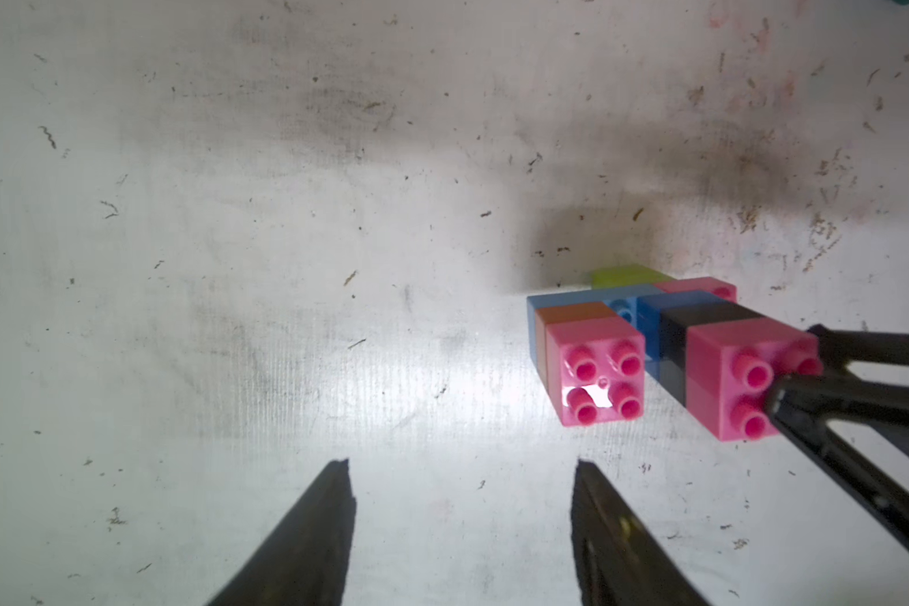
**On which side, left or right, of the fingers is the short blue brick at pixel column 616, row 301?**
right

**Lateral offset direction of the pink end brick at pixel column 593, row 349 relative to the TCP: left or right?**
Right, as far as I can tell.

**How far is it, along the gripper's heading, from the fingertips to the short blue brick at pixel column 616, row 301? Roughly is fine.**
9 cm along the approach axis.

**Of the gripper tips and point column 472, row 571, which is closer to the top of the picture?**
The gripper tips are nearer the top of the picture than point column 472, row 571.

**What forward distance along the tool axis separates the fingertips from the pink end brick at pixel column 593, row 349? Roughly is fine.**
Approximately 5 cm.

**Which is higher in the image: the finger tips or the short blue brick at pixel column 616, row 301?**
The short blue brick at pixel column 616, row 301 is higher in the image.

